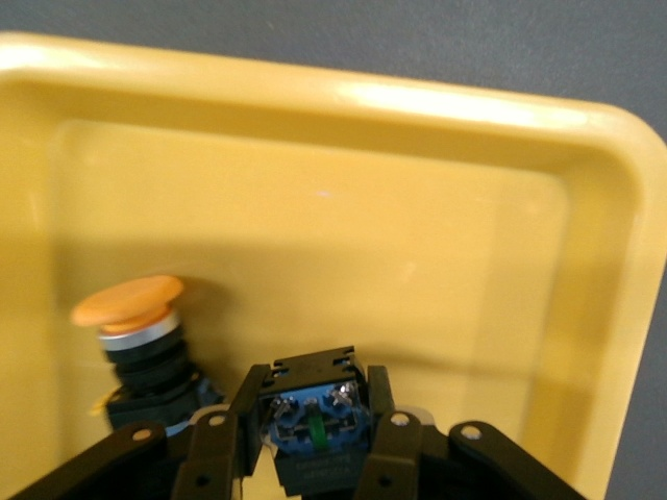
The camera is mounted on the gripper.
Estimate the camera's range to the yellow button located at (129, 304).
5.8 inches
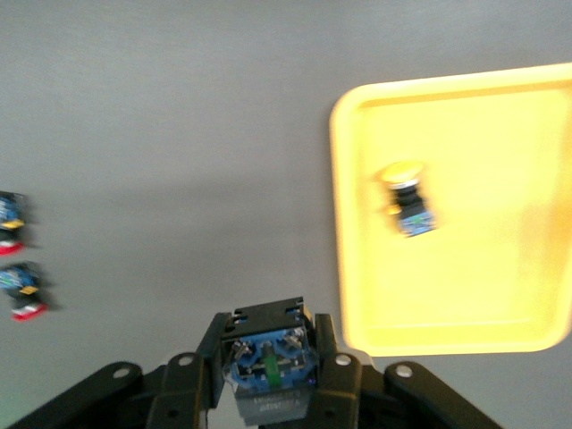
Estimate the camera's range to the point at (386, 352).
17.6 inches
